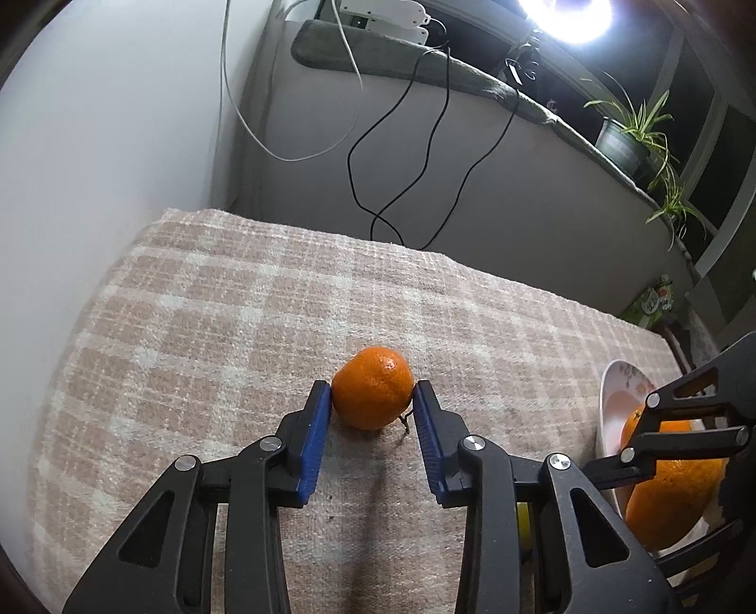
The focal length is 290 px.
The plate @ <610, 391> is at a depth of 16.7 centimeters.
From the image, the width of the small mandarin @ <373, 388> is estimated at 3.3 centimeters.
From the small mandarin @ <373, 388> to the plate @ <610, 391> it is 19.9 centimeters.
